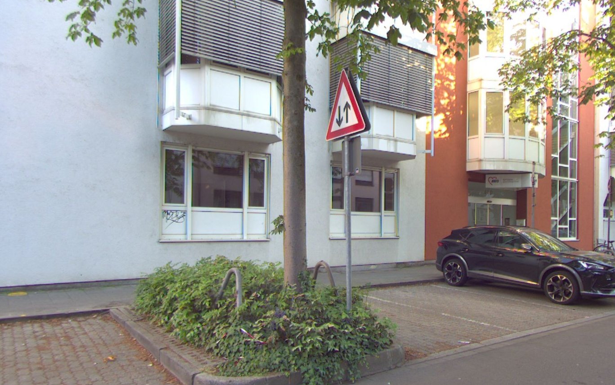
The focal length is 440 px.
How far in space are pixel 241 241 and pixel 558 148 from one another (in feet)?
66.9

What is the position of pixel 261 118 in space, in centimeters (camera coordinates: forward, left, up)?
(1013, 103, 159)

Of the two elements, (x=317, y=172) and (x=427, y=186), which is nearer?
(x=317, y=172)

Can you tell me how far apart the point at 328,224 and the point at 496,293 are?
4941 mm

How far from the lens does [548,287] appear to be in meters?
9.08

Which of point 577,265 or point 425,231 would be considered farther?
point 425,231

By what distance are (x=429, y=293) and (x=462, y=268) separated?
2.03 m

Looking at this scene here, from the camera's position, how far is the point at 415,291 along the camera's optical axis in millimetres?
9579

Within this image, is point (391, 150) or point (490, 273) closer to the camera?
point (490, 273)

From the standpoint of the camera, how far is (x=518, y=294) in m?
9.39

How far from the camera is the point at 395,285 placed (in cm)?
1038

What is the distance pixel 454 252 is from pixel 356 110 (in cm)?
745

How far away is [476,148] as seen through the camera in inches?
635

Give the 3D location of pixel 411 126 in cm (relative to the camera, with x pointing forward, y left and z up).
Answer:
(1289, -301, 183)

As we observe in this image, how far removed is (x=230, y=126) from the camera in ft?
32.5

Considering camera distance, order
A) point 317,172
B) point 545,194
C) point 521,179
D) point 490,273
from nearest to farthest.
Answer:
point 490,273 → point 317,172 → point 521,179 → point 545,194

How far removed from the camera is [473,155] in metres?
16.3

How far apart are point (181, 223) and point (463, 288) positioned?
6.69 m

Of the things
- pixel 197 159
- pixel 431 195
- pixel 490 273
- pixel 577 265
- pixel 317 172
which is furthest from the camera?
pixel 431 195

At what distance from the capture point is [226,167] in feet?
46.5

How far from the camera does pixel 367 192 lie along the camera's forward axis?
16490mm

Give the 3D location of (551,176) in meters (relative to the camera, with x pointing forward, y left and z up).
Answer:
(24.17, -13.55, 0.82)

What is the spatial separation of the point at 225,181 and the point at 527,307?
9512 mm
